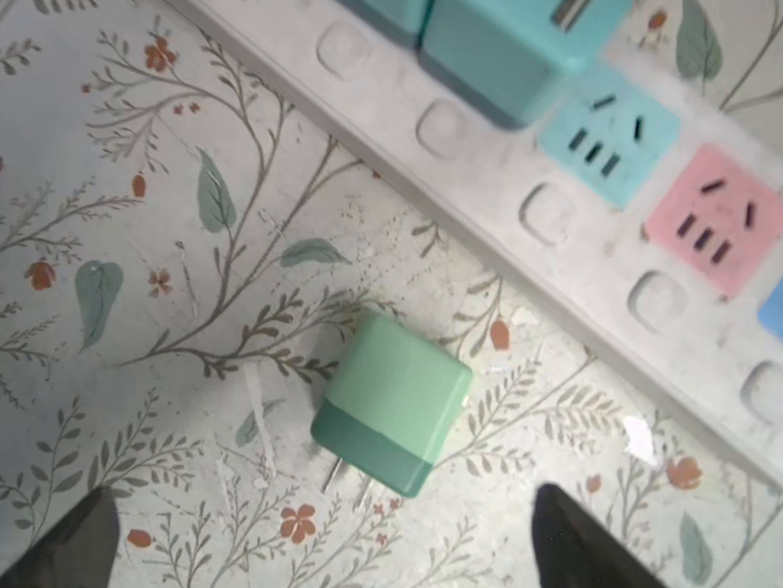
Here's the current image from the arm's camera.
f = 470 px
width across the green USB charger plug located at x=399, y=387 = 1.6 inches
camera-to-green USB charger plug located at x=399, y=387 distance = 6.0 inches
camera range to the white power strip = 5.7 inches
